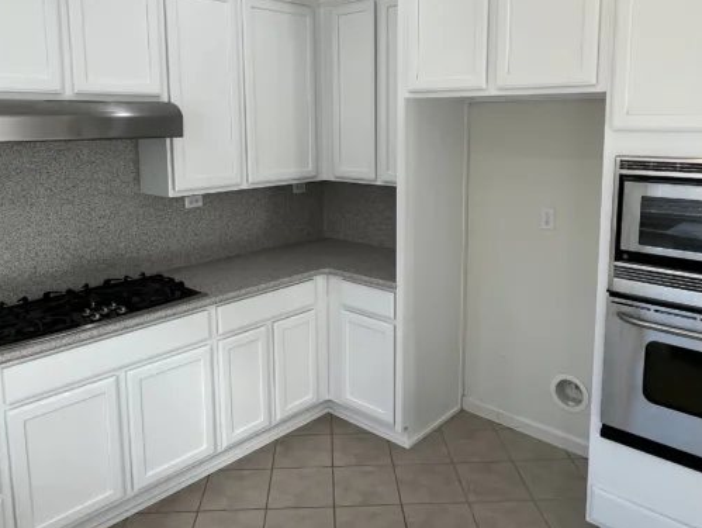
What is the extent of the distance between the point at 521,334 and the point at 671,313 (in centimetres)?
123

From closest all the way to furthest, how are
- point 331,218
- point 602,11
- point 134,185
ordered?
point 602,11, point 134,185, point 331,218

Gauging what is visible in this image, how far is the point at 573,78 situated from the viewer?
7.15 feet

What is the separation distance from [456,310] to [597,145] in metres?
1.21

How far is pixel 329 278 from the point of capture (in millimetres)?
3358

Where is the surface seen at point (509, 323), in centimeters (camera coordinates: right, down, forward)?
(88, 31, 333)

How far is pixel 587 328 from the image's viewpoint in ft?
9.90

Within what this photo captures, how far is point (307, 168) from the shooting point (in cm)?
342

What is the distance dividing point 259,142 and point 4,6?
1.34 metres

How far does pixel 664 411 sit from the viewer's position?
2.22m

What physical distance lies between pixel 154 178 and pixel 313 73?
1.10 meters

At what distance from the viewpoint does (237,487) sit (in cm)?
296

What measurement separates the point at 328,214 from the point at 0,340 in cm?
225

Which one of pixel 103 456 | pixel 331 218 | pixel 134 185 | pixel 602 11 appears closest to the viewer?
pixel 602 11

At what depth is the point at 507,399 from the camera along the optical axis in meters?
3.46

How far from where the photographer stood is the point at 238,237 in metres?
3.60

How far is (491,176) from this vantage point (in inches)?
126

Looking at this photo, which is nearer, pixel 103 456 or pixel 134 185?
pixel 103 456

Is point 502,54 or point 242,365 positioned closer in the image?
point 502,54

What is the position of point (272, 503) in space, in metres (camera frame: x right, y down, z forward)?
(-0.37, 1.08, 2.85)

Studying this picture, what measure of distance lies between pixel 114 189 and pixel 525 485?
2491 mm

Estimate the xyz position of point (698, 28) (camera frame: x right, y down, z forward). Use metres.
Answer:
(1.15, -0.78, 1.87)

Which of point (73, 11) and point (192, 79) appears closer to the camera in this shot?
point (73, 11)
